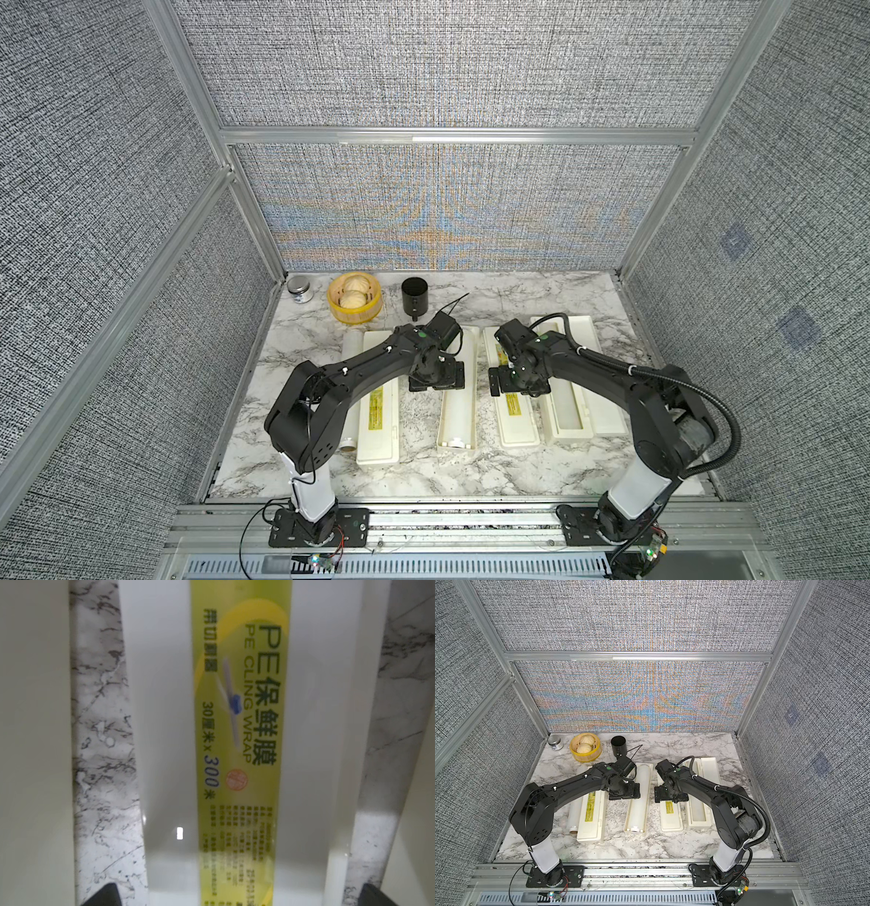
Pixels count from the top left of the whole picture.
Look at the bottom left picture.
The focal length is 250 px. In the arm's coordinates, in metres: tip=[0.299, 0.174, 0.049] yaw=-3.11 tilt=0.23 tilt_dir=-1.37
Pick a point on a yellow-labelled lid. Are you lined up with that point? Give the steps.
Yellow-labelled lid: pixel (240, 719)
Going straight down, the gripper lands at: (243, 886)
Gap right in the image ≈ -0.001 m
Gap up in the image ≈ 0.065 m
Image right, in the arm's axes = (cos(yaw), sin(yaw)) = (cos(-3.11), sin(-3.11)) = (-1.000, -0.032)
Image up, in the arm's axes = (-sin(yaw), cos(yaw)) = (0.032, -1.000)
Move = gap right · image right + gap up · image up = -0.001 · (-1.000, -0.032) + 0.065 · (0.032, -1.000) = (0.003, -0.065) m
New position = tip + move = (0.299, 0.174) + (0.003, -0.065) = (0.302, 0.109) m
Distance to move = √(0.003² + (-0.065)²) = 0.065 m
Lined up (within 0.02 m)? 0.065 ≥ 0.02, so no
